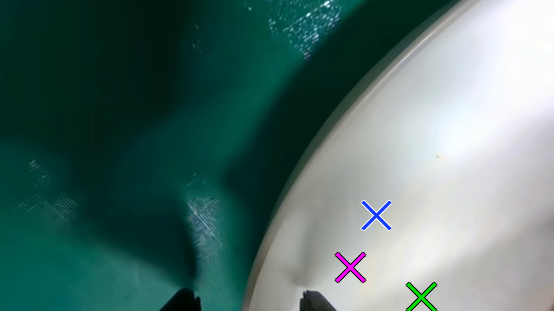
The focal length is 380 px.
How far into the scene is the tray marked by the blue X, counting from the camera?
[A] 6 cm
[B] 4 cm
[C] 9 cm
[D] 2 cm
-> C
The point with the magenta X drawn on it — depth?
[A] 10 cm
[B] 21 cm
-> A
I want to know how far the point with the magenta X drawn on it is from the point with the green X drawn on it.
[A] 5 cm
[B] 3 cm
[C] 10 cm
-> B
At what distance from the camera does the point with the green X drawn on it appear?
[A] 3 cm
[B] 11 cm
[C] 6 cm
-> B
